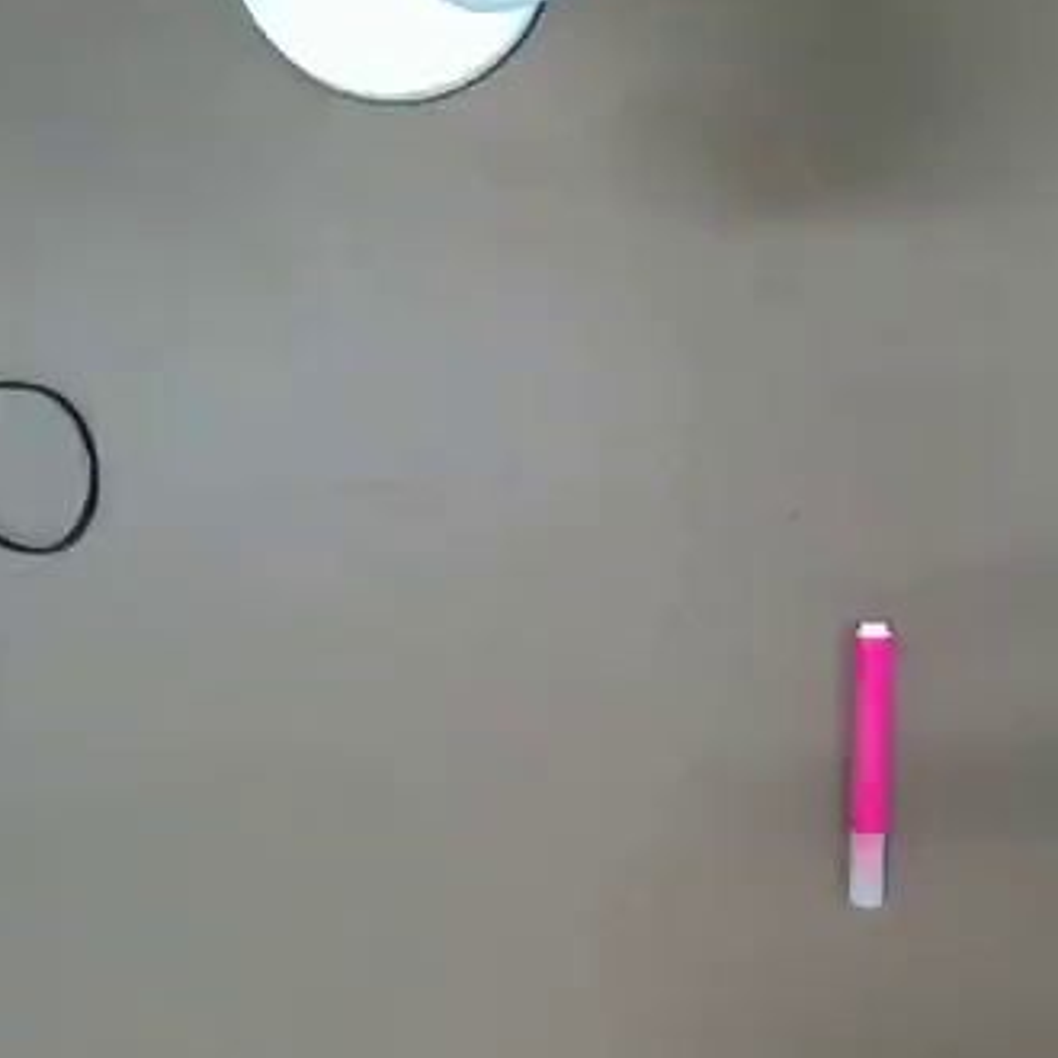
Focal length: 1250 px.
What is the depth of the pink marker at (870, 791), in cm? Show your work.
True size: about 13.4 cm
Opposite edges: (867, 909), (875, 623)
Size in pixels = sqrt((875 - 867)^2 + (909 - 623)^2) = 286 px
Distance = focal length * true size / size in pixels = 1250 * 13.4 / 286 = 58.6 cm
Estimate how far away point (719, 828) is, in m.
0.586
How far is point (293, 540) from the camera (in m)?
0.567
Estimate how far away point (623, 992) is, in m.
0.600
